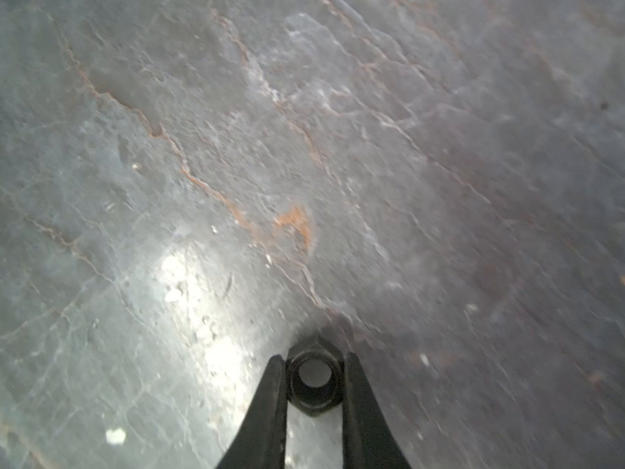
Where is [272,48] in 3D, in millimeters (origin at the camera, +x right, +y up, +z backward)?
(-17, 74, -109)

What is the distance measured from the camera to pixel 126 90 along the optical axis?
4.35 inches

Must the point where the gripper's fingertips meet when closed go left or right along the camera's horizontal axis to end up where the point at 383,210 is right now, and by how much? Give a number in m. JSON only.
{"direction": "right", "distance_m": 0.030}

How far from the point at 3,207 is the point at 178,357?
96mm

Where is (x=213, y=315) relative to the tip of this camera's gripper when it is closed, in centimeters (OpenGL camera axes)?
(-4.1, 1.5, -1.5)

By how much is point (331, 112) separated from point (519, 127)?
7.8cm

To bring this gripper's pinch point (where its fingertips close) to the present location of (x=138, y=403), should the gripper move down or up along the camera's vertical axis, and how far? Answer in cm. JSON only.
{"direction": "down", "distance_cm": 1.9}

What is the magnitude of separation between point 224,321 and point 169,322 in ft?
0.075

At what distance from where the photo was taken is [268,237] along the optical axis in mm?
110

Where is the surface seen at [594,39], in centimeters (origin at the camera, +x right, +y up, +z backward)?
(11.8, 7.6, -10.5)

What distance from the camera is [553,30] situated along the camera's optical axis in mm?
105

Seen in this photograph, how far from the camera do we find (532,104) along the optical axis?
0.349 ft

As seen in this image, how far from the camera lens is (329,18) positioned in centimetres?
10.8

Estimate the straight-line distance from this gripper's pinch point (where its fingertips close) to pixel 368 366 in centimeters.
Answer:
2.8

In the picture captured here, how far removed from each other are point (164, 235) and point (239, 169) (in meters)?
0.041

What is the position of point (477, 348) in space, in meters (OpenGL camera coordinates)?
(0.068, -0.044, -0.109)

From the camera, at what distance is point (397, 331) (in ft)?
0.360

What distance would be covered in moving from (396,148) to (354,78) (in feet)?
0.107

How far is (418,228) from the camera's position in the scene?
109 millimetres

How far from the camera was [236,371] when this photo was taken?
11.2 centimetres

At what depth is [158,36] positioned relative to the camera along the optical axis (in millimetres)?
110
